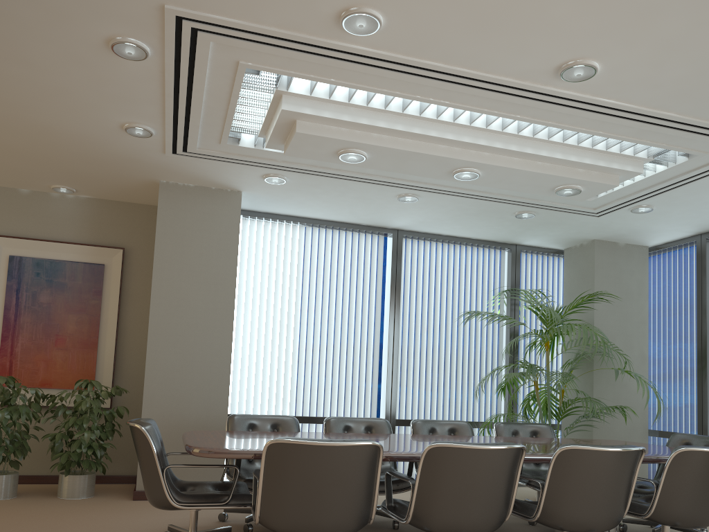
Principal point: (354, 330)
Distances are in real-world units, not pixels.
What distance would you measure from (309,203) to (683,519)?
4.42 m

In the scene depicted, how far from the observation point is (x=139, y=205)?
6742 millimetres

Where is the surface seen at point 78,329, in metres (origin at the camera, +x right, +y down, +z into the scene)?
(-2.91, -0.02, 6.43)

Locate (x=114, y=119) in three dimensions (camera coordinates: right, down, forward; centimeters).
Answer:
(-179, -158, 456)

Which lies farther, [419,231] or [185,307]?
[419,231]

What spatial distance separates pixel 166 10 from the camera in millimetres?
3159

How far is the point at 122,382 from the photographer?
656 cm

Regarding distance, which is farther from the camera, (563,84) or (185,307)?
(185,307)

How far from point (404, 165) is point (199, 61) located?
1.73 meters

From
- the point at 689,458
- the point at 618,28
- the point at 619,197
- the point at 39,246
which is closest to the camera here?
the point at 618,28

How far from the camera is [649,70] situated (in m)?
3.54

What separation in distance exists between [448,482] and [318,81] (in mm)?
2557

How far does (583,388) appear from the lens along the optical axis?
738cm

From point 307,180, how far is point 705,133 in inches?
128

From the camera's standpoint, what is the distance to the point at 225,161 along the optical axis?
5.30m

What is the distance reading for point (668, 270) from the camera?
754 centimetres

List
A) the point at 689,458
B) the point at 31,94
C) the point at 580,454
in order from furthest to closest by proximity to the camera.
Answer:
the point at 31,94, the point at 689,458, the point at 580,454

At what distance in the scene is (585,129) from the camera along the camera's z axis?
172 inches

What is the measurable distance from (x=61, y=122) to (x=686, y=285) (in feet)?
22.2

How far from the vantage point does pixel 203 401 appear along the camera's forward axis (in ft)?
19.3

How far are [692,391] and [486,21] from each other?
5577 mm

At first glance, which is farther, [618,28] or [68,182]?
[68,182]

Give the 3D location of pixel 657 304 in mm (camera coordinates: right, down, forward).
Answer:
(3806, -333, 7671)
